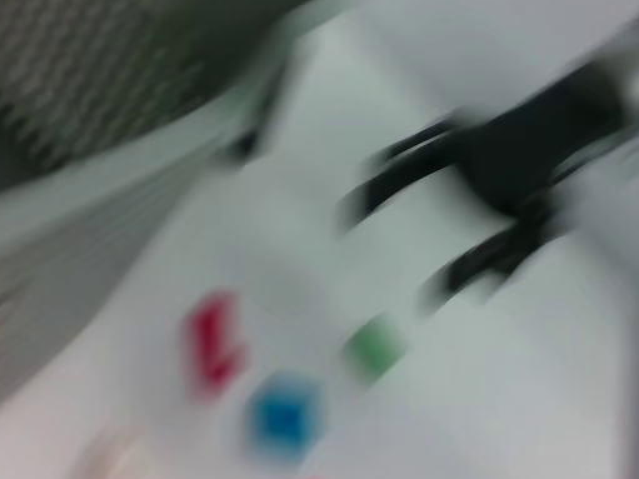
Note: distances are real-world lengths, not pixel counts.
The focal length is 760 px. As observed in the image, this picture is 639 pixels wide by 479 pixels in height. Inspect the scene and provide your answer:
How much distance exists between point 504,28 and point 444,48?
0.069m

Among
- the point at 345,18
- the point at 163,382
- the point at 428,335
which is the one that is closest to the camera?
the point at 163,382

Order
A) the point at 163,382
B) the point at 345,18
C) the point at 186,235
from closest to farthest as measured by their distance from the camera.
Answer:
the point at 163,382
the point at 186,235
the point at 345,18

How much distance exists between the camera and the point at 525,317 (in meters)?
0.633

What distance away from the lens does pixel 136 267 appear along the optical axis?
41.8cm

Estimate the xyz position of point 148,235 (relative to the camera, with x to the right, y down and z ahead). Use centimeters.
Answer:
(-6.9, -0.2, 30.5)

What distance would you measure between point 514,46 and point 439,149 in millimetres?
475

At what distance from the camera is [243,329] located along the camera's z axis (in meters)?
0.433

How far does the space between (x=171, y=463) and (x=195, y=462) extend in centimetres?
1.2

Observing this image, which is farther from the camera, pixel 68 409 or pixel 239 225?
pixel 239 225

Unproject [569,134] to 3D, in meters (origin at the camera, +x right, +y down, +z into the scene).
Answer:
(0.127, -0.054, 0.391)

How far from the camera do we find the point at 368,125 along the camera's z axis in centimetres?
69.5

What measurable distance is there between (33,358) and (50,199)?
0.136m

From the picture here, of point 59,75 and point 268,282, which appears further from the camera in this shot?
point 268,282

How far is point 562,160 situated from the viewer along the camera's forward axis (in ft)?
1.289

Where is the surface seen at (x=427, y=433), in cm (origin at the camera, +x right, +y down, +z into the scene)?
(6.5, 11.8, 46.7)

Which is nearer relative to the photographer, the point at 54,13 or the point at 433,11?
the point at 54,13

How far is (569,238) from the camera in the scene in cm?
79.8

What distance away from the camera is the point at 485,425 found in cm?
50.5

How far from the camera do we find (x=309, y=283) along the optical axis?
0.495m

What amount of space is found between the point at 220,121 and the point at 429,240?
404 mm

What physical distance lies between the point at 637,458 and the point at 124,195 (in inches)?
35.77

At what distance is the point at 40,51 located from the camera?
399 mm
